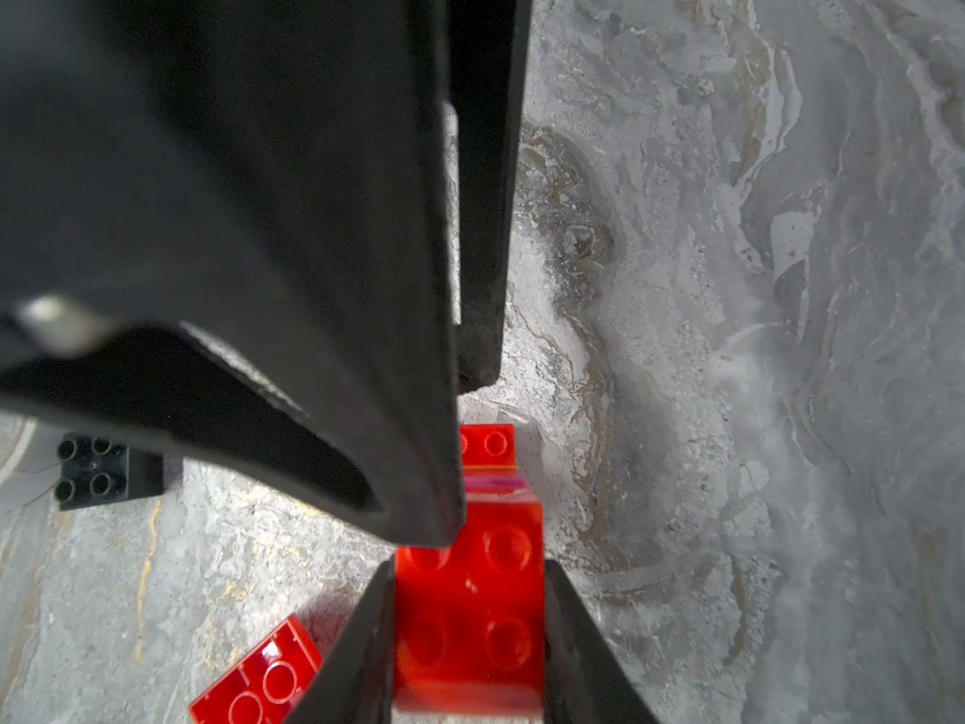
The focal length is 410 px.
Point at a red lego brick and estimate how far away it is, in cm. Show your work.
Position in the image: (468, 592)
Edge pixels: (396, 594), (543, 595)
Apparent size = sqrt((543 - 396)^2 + (595 - 594)^2) = 147 px
True size ≈ 3.0 cm
Depth = focal length * true size / apparent size = 410 * 3.0 / 147 = 8.4 cm
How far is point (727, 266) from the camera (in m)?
0.197
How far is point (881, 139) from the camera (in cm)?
20.5
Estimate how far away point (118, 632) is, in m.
0.180
